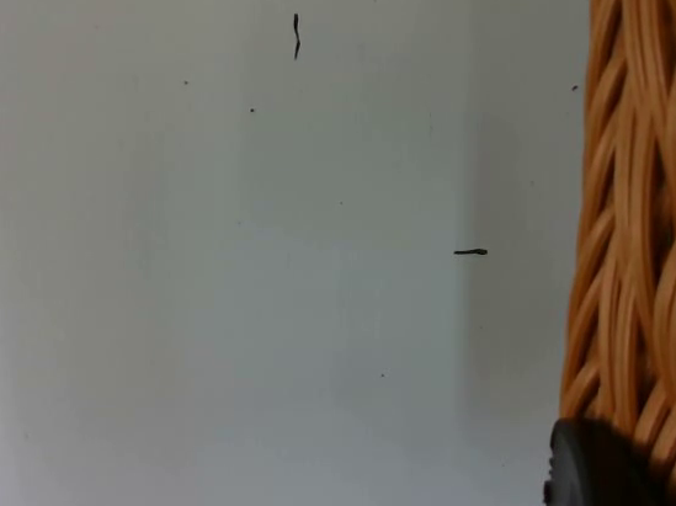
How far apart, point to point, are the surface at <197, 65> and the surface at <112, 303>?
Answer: 77 millimeters
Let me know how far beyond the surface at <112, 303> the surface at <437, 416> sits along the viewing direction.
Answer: 52 millimeters
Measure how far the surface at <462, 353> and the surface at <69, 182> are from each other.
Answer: 152 millimeters
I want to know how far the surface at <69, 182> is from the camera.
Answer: 223 millimeters
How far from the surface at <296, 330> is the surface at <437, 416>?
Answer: 69 millimeters
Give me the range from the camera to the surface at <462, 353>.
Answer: 284 millimeters
